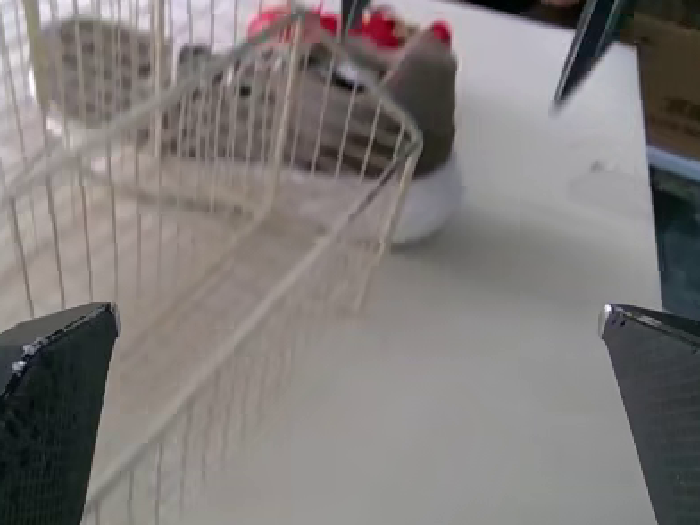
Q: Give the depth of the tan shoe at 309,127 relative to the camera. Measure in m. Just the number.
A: 0.394
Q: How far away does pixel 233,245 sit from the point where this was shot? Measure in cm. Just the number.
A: 39.8
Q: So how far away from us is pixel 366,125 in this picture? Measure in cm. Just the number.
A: 38.8
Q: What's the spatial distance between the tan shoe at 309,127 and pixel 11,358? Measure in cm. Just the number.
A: 33.5
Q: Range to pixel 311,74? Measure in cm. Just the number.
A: 39.9
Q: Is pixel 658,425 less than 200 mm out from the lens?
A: Yes
